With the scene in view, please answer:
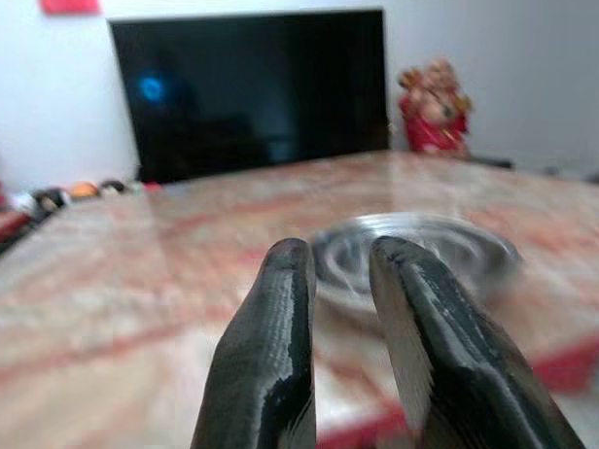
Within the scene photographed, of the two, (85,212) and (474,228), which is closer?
(474,228)

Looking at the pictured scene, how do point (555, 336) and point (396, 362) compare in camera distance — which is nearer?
point (396, 362)

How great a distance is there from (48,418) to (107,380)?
40 millimetres

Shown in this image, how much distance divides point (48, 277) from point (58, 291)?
5.9cm

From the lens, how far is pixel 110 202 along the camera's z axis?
0.888 meters

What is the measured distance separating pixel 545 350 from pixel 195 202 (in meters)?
0.658

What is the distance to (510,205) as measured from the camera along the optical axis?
54.7 centimetres

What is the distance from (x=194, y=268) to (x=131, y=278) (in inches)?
2.86

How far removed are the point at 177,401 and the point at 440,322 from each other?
0.234 metres

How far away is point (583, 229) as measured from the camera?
17.41 inches

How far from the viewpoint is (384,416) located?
8.87 inches

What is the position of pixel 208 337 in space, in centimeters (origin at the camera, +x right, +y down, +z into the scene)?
(-7.4, 9.2, 31.3)

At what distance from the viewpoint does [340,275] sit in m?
0.326

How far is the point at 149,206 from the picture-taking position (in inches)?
31.49

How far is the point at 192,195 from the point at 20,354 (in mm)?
552

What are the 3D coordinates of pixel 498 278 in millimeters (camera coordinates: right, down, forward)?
(143, 39, 279)

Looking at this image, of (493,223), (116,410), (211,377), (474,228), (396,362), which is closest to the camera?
(211,377)

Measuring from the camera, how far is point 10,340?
0.344m

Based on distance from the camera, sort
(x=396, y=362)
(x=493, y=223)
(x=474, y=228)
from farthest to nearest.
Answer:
(x=493, y=223)
(x=474, y=228)
(x=396, y=362)

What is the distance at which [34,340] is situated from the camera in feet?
1.111

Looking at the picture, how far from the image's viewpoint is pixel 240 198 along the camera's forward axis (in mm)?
767

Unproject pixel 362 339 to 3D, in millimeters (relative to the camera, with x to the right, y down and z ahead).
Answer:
(46, 85, 285)
